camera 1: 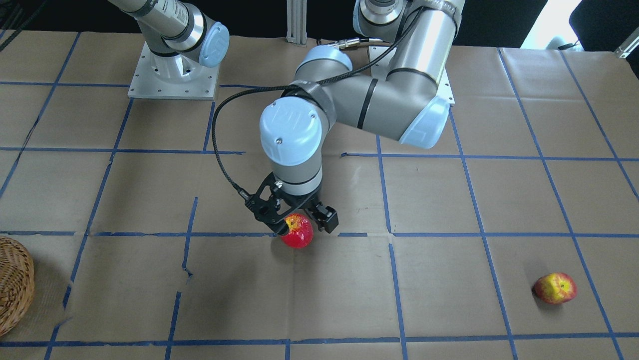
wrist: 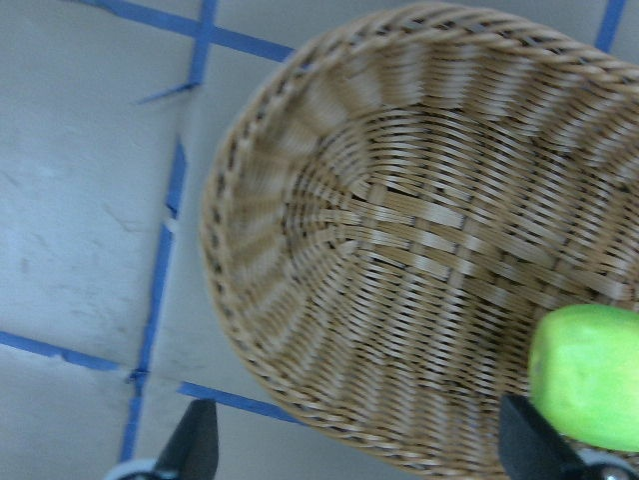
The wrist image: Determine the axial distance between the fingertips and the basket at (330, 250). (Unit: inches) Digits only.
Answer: 5.7
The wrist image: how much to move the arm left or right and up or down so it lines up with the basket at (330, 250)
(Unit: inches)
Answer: left 0.3 / up 1.5
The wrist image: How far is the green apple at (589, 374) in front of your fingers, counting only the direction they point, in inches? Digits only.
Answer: 3.4
